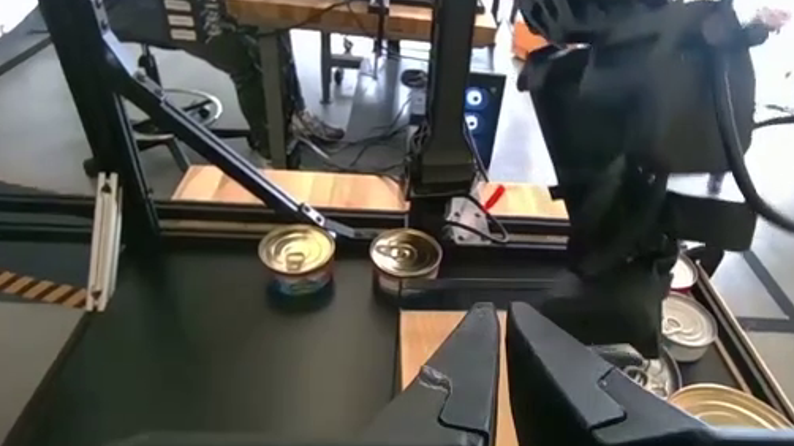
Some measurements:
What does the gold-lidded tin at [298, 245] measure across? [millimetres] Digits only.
78
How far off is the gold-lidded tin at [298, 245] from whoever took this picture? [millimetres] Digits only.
621
